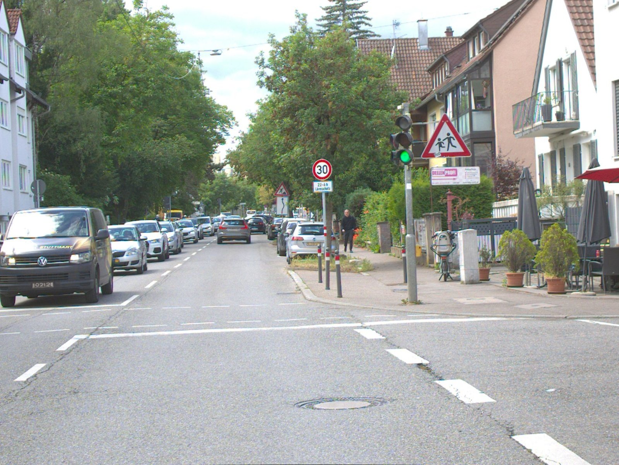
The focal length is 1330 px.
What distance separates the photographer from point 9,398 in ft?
39.3

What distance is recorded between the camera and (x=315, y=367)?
13885 mm

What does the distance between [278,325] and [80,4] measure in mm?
57770

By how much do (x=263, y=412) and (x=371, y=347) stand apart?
5.33m

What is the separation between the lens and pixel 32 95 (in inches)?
2372

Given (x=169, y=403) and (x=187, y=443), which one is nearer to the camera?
(x=187, y=443)

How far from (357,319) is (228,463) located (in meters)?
12.1

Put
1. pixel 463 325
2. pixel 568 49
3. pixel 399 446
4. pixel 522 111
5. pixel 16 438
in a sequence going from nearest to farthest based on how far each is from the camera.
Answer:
pixel 399 446, pixel 16 438, pixel 463 325, pixel 568 49, pixel 522 111

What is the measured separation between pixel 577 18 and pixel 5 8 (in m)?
26.6

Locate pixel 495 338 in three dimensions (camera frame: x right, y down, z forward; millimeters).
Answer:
(2298, 1303, 16359)

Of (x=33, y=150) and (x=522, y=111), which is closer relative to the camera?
(x=522, y=111)

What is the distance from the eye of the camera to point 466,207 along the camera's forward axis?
1558 inches

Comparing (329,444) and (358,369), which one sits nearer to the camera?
(329,444)

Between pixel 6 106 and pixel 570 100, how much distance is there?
26.4m

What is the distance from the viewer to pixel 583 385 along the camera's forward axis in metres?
11.6

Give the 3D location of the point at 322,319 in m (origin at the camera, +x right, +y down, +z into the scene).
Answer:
(0.21, 1.35, 20.70)

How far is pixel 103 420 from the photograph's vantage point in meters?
10.5

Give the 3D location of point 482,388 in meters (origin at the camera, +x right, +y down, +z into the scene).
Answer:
(1.51, 1.35, 11.62)

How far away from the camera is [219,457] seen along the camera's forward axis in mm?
8666

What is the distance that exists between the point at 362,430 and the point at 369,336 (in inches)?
296

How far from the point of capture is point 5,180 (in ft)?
184

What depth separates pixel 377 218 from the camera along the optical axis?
6242 cm

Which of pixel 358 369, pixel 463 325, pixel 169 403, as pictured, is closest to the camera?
pixel 169 403
